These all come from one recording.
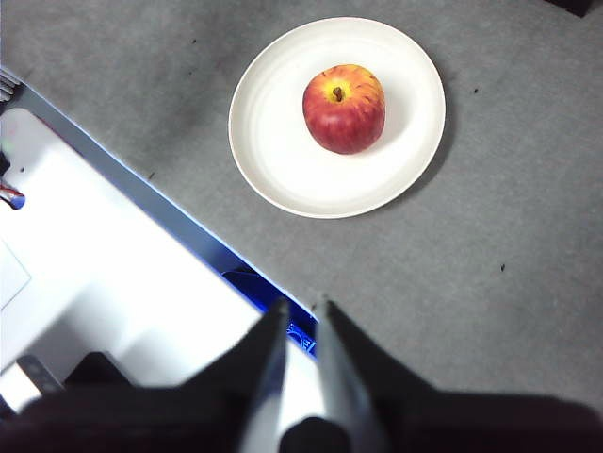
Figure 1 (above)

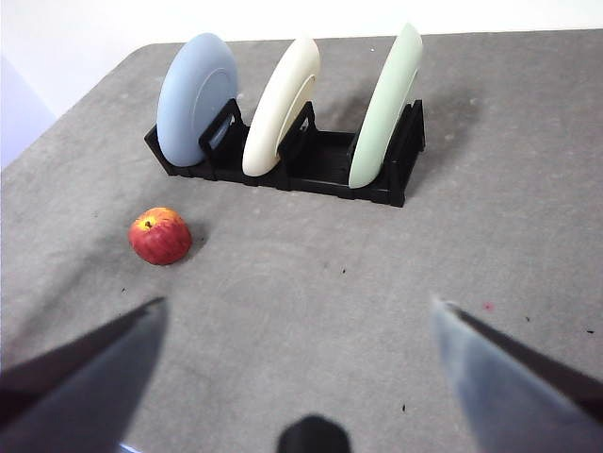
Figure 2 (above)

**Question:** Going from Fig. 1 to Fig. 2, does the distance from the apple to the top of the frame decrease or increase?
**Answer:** Increase.

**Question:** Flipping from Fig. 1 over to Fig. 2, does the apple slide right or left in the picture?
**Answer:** Left.

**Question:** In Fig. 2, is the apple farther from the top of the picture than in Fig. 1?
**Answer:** Yes.

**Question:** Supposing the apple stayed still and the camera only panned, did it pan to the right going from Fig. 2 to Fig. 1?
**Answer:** No.

